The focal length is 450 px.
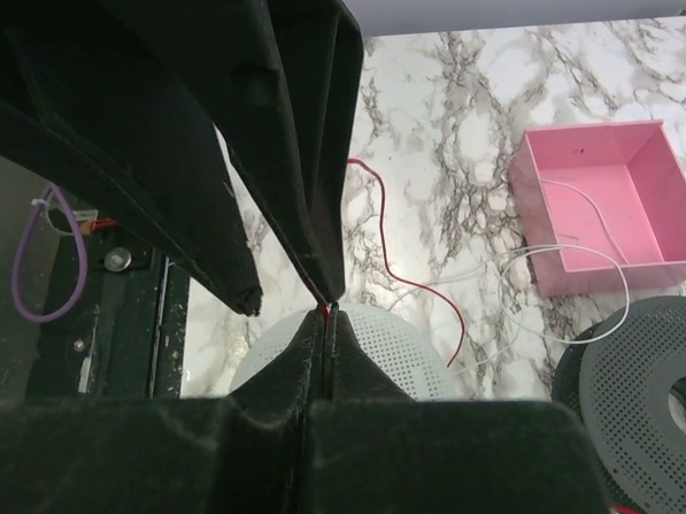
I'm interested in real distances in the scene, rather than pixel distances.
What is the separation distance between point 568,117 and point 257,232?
1.391ft

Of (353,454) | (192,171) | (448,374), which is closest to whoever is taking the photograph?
(353,454)

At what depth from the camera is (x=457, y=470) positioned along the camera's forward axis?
3.1cm

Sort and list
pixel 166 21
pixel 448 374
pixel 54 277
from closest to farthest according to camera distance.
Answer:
pixel 166 21 < pixel 448 374 < pixel 54 277

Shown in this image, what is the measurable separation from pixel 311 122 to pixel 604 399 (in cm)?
37.8

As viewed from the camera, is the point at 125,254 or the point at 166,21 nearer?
the point at 166,21

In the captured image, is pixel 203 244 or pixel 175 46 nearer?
pixel 175 46

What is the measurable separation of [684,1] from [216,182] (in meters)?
0.851

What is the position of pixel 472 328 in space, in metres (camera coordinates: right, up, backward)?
(0.136, -0.075, -0.470)

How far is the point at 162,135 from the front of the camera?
4.33 inches

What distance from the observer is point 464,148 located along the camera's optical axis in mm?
567

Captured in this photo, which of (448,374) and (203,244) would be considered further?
(448,374)

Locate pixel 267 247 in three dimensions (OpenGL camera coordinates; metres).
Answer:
(-0.087, 0.010, -0.521)

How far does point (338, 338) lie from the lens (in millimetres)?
117

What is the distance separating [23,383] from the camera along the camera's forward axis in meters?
0.464

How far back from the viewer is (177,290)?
515 mm

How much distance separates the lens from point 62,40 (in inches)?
3.40

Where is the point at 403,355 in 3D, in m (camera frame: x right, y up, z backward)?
(0.054, -0.087, -0.396)

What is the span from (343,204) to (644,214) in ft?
1.145

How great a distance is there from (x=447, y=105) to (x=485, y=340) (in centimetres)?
31.8

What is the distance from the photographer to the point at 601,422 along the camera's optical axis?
14.48 inches

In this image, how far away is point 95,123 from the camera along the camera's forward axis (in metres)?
0.090
